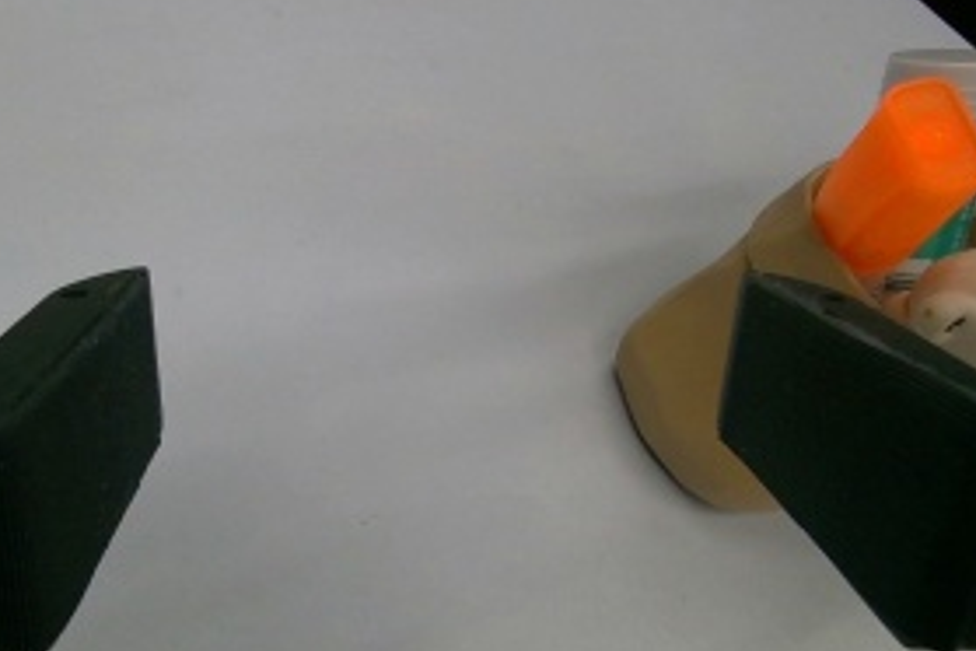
How far from the camera would you say the orange marker is? -> Approximately 141 mm.
The orange marker — real length? -> About 38 mm, I think.
How wide is the orange marker, so I know how far to open the claw? -> 23 mm wide.
